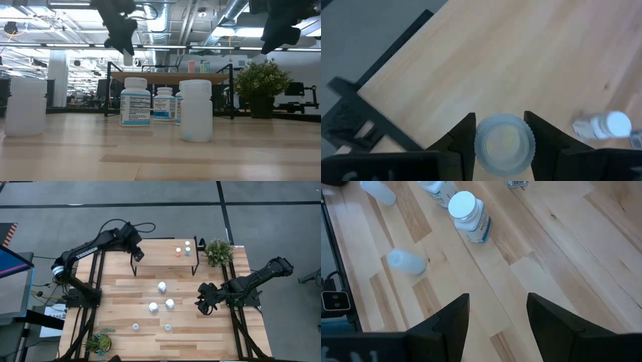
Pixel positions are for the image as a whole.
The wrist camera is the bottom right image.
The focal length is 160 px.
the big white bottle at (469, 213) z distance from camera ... 8.3 inches.
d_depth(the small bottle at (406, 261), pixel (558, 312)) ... 7.6 inches.
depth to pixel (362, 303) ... 13.5 inches.
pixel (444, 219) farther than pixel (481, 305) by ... 2.0 inches.
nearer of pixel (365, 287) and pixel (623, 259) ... Pixel (623, 259).
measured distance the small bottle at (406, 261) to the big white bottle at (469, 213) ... 5.4 inches.
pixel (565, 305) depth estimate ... 9.2 inches.
